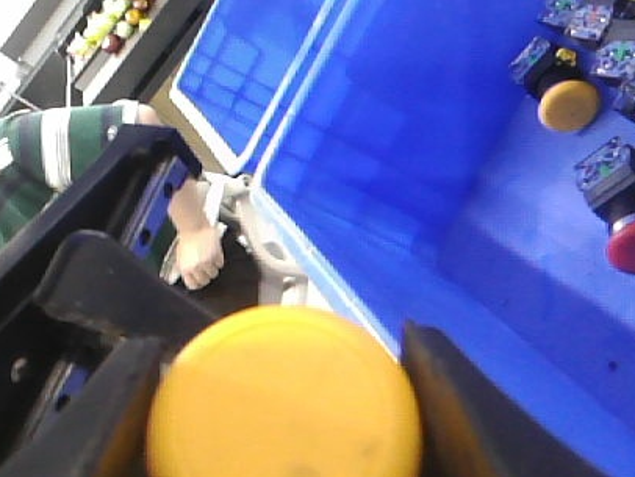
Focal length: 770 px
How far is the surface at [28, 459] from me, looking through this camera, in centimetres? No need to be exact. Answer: 8
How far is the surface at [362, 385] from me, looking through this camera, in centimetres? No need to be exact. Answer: 10
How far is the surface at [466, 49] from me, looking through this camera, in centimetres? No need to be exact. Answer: 56
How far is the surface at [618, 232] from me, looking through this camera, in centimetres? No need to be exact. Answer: 43
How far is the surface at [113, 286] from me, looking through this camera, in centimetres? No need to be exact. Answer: 17
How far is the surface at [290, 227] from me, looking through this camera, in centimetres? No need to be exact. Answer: 47
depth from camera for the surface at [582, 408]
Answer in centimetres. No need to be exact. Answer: 43
